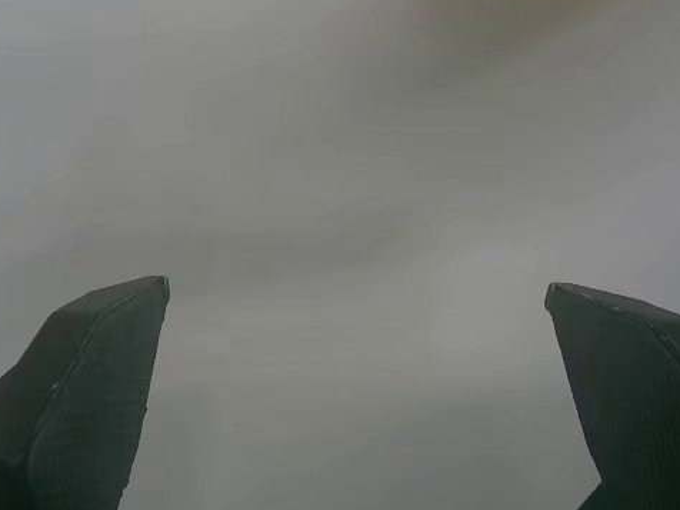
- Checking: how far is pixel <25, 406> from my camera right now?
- 0.060 m
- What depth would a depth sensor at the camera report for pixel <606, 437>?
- 0.081 m
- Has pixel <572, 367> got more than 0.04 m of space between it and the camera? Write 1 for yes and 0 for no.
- 1
